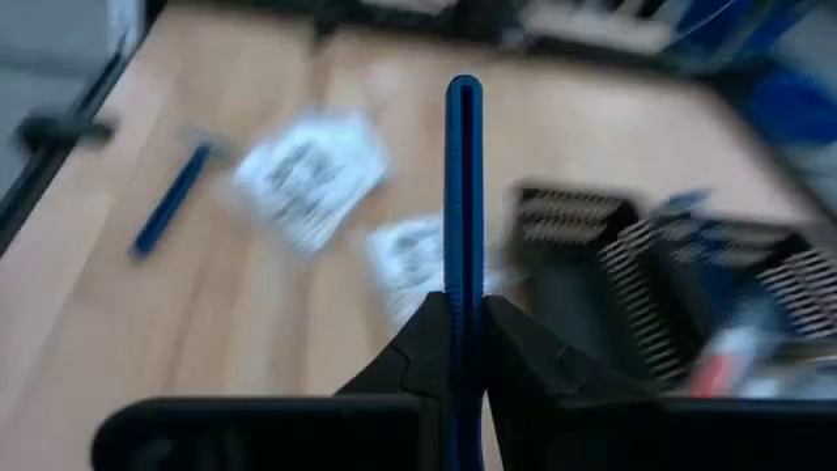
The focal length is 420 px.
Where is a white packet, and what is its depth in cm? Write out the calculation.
Pixel: (311, 169)
Edges: (274, 137), (353, 206)
Size in pixels = sqrt((353 - 274)^2 + (206 - 137)^2) = 105 px
Physical size: about 7.5 cm
Distance from the camera = focal length * physical size / size in pixels = 420 * 7.5 / 105 = 30.0 cm
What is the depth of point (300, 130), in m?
0.320
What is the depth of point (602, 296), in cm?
32.3
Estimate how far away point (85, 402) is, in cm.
20.8
